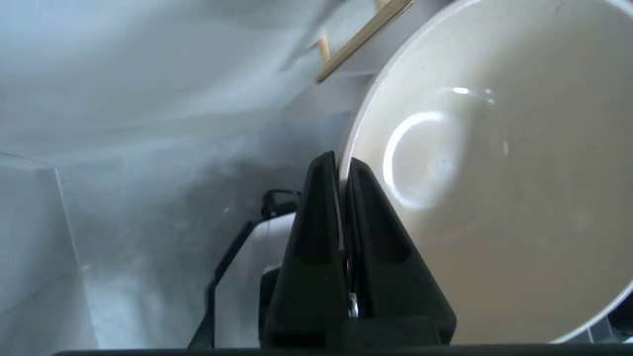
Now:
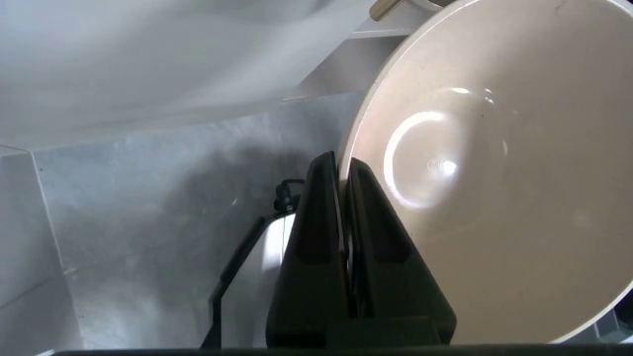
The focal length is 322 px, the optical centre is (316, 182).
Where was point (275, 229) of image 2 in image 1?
[261, 231]
